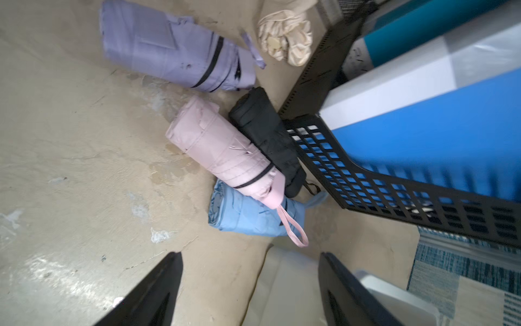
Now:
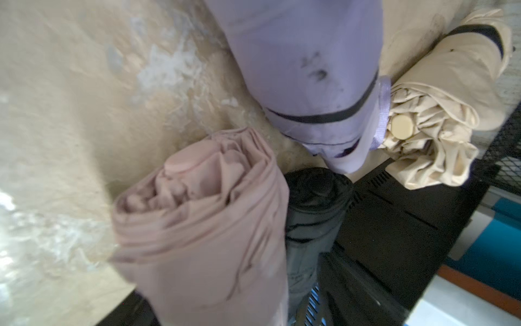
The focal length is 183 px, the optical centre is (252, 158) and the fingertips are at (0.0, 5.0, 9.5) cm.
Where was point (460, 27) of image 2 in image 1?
out of view
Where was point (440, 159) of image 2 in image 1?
[292, 41]
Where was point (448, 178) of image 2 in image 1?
[302, 45]
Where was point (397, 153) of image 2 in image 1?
[286, 54]
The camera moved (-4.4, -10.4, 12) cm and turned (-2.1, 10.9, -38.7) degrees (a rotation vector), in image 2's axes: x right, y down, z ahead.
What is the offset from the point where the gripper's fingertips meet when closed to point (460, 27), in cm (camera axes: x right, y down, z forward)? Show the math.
Match in image 1: out of view, so can't triangulate
Estimated depth: about 17.0 cm
Right of the camera: about 19.5 cm
Down from the camera: about -11.4 cm
From the fingertips = (right, down, depth) - fingertips = (19.5, -11.4, 17.0) - (0.0, 5.0, 9.5) = (19.5, -16.4, 7.5) cm
Would closing now pinch that exact spot? no
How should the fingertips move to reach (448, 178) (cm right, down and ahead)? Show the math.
Match in image 1: (302, 45)
Lens distortion: small
Corrected for the turn = (302, 45) rotated by (2.1, -10.9, 38.7) degrees = (327, 87)
Disparity in x = 327 - 448 = -121 px
Pixels from centre = 327 - 252 = 75 px
Depth = (focal length * move right - pixels from centre * move ahead) / disparity = (183 * (-4.4) - 75 * 12) / (-121) = (-805.2 - 900) / (-121) = -1705.2 / (-121) = 14.1 cm
Right of the camera: about 15.3 cm
Down from the camera: about 1.5 cm
From the fingertips = (right, down, depth) - fingertips = (15.3, 1.5, 14.1) - (0.0, 5.0, 9.5) = (15.3, -3.5, 4.6) cm
Would closing now pinch that exact spot? no
